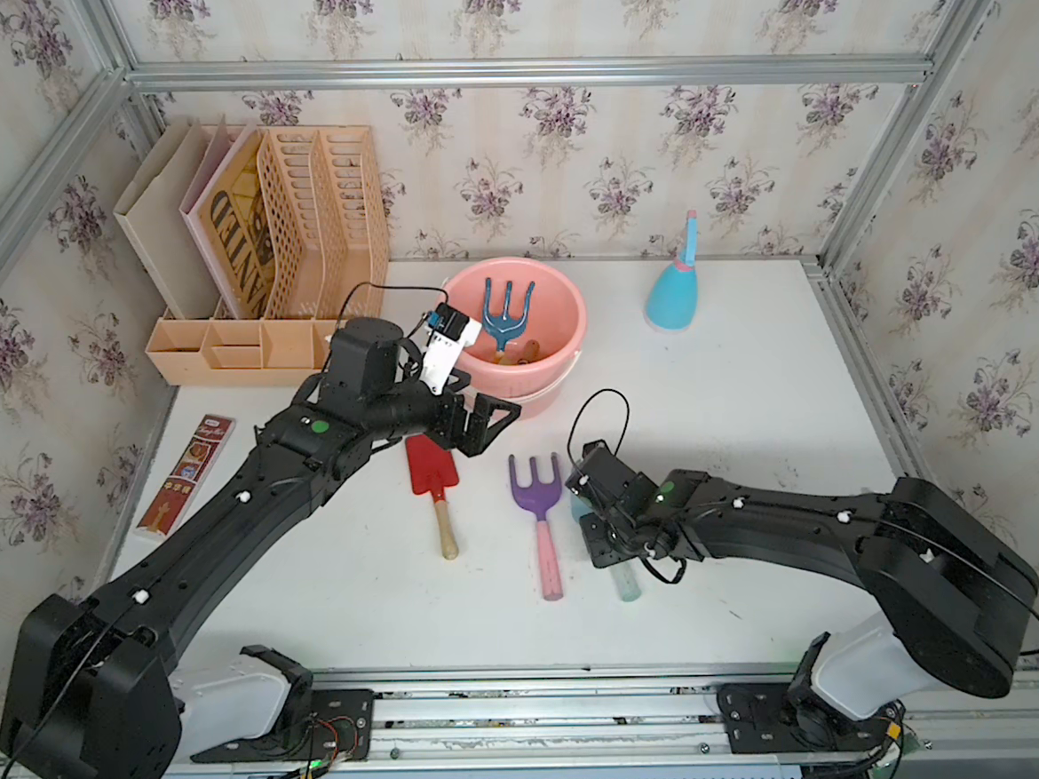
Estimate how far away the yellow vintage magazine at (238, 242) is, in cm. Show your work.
Edges: (229, 170), (248, 315)
Real size ~ 22.6 cm
Apparent size = sqrt((248 - 229)**2 + (315 - 170)**2) = 146 px
Focal length ~ 650 px
Distance = focal length * real size / apparent size = 650 * 22.6 / 146 = 100.6 cm
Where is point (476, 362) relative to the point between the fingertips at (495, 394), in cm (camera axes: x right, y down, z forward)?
-2.6, -3.3, 8.7
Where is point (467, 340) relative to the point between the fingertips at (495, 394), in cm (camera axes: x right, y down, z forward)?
-2.9, -6.7, -7.7
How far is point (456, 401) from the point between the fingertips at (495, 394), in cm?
11.0
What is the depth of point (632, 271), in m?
1.26
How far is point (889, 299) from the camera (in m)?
1.13
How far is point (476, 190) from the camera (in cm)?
116.8
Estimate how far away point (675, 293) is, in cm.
109.8
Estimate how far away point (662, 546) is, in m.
0.63
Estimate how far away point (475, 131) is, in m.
1.08
